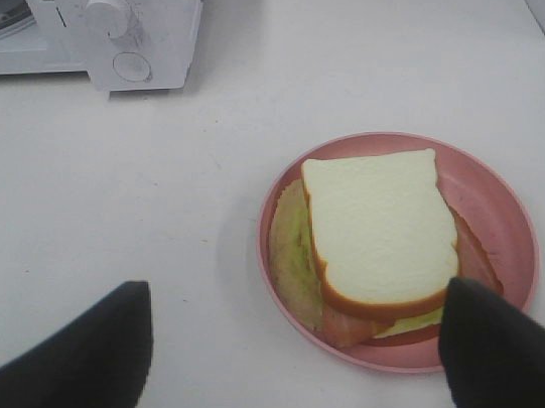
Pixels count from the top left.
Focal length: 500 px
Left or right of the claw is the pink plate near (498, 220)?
Right.
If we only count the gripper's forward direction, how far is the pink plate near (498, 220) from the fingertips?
0.268 m.
